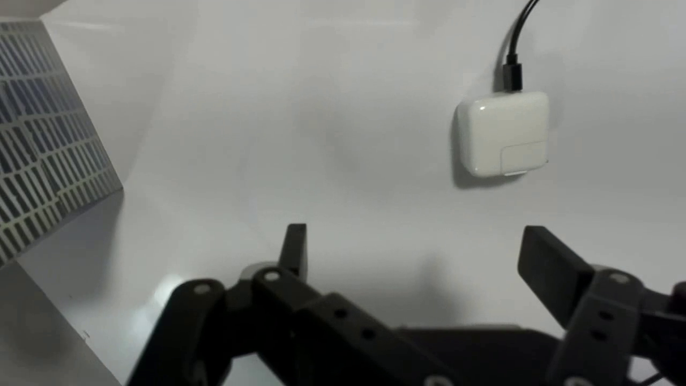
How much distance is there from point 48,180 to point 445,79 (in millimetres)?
225

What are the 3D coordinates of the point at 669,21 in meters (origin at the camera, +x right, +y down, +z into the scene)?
(0.189, -0.101, 0.229)

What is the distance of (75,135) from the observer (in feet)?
0.756

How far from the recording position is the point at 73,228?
0.277 m

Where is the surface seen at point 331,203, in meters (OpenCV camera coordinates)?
(-0.009, 0.006, 0.269)

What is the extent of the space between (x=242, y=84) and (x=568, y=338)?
217 millimetres

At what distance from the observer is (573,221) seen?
0.270 metres

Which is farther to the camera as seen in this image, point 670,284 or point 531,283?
point 670,284

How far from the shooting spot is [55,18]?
232 mm

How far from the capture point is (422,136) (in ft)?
0.827

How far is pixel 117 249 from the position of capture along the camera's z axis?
282mm

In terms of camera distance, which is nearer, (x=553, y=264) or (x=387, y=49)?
(x=553, y=264)

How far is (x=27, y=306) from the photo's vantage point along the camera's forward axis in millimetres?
299

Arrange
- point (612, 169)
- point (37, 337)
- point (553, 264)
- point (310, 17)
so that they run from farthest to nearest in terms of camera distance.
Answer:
1. point (37, 337)
2. point (612, 169)
3. point (310, 17)
4. point (553, 264)

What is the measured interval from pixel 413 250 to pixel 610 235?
136 millimetres

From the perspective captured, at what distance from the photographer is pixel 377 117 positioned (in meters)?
0.248

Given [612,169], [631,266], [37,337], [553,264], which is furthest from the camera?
[37,337]

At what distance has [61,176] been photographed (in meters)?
0.211

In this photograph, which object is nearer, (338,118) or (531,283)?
(531,283)

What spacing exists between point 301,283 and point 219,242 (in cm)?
18.4

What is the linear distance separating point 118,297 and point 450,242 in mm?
249

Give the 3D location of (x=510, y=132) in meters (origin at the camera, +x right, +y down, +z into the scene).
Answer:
(0.091, -0.034, 0.215)

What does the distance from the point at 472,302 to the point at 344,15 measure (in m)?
0.216
